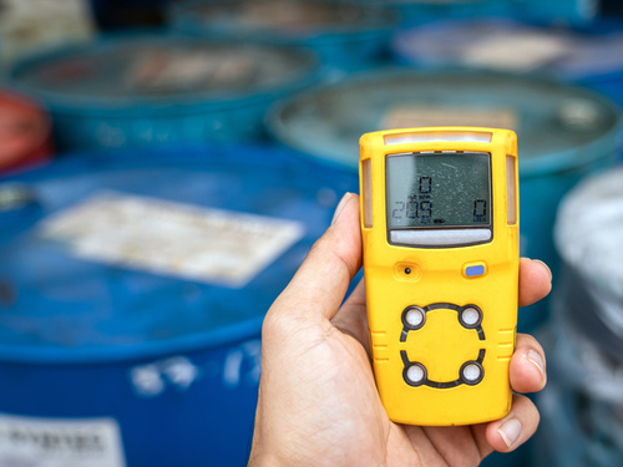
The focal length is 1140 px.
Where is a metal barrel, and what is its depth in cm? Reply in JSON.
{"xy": [161, 90], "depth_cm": 203.9}
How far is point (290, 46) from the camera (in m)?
2.26
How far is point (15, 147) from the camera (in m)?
1.78
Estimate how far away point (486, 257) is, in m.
1.25
